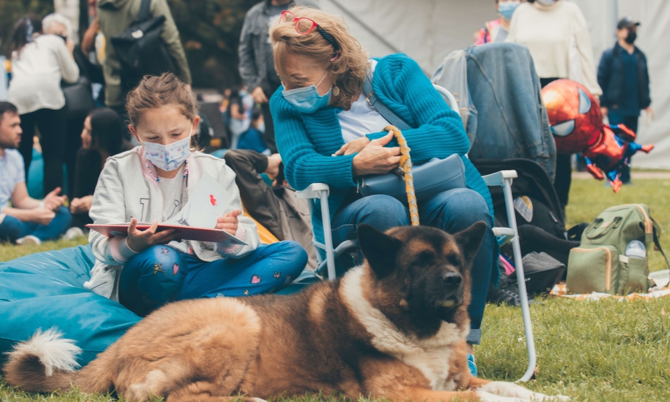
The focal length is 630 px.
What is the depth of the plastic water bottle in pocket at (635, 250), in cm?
473.0
